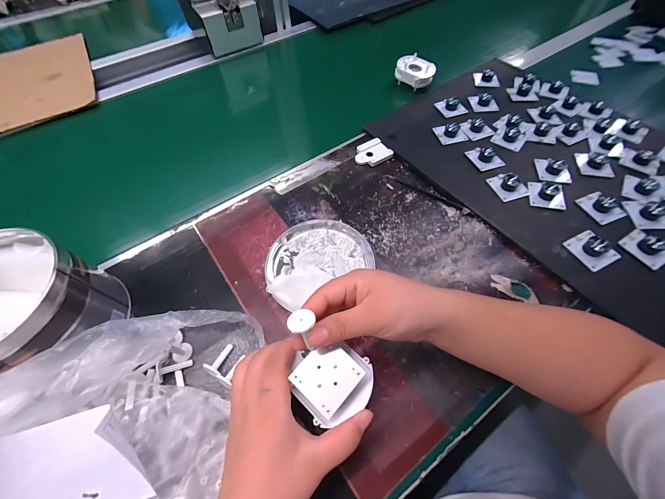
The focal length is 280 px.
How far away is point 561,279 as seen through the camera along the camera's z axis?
327 mm

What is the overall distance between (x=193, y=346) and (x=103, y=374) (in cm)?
8.7

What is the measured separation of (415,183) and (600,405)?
0.307m

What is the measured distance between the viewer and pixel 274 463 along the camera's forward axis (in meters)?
0.190

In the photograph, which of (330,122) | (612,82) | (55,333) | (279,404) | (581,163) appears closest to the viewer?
(279,404)

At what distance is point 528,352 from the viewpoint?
0.247m

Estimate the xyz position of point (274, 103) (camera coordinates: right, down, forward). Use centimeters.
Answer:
(-17.7, -44.6, 86.7)

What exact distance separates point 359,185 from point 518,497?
0.468m

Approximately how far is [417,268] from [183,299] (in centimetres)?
28.4

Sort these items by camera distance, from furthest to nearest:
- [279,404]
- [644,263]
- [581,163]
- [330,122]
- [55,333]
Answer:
[330,122], [581,163], [644,263], [55,333], [279,404]

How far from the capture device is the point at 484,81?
1.767 ft

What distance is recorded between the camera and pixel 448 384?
11.12 inches

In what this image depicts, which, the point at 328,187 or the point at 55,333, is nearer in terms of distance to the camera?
the point at 55,333

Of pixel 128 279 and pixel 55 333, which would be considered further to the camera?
pixel 128 279

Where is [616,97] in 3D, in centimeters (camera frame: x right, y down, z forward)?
(51.9, -27.7, 51.7)

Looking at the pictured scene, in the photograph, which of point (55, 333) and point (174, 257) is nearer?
point (55, 333)

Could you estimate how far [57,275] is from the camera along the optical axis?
0.246 metres

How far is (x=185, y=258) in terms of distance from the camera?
0.365 m

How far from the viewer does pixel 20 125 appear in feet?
1.690

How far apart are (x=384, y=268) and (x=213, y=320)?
20.0cm

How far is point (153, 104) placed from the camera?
2.100 ft

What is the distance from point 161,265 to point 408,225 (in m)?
0.325

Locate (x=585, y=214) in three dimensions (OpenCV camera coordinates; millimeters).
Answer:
(332, -46, 372)
